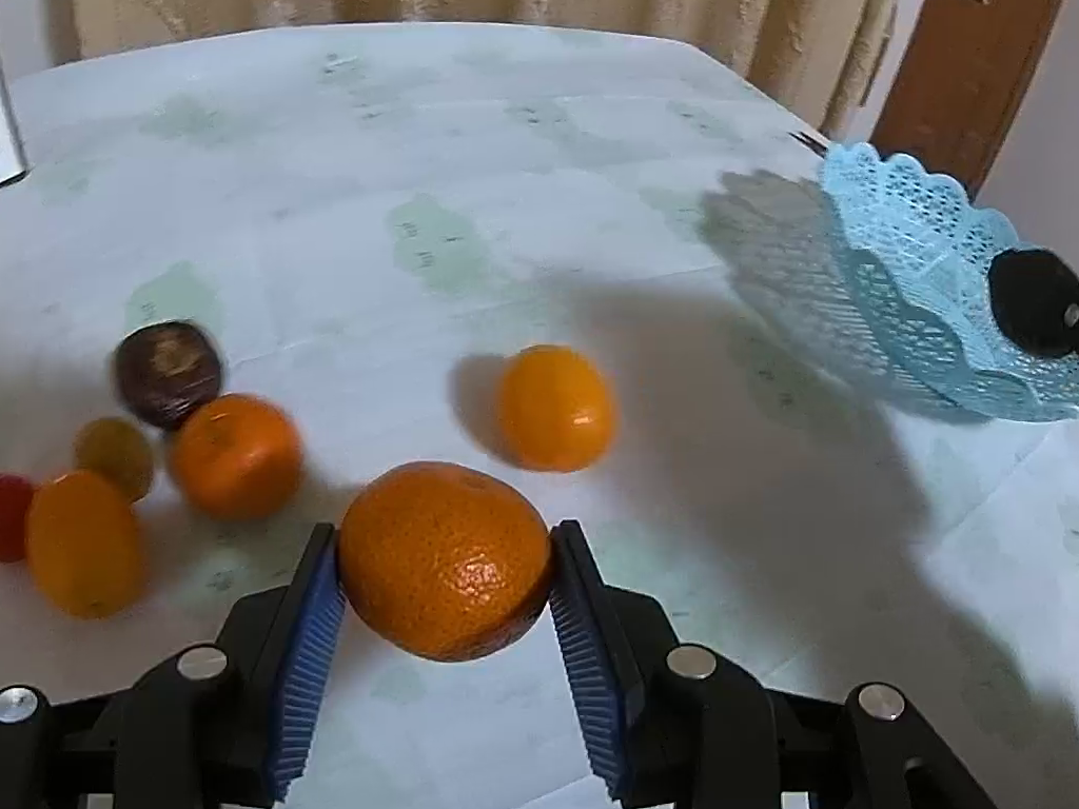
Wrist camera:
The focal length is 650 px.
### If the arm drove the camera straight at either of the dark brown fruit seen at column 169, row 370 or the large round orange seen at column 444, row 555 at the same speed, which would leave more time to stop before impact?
the dark brown fruit

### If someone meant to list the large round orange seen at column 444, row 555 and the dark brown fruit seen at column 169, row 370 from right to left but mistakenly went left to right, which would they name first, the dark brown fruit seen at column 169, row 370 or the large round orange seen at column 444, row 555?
the dark brown fruit

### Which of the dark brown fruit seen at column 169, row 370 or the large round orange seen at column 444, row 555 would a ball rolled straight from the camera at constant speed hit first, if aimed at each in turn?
the large round orange

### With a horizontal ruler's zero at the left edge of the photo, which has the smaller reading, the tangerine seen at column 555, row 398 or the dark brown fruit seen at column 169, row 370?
the dark brown fruit

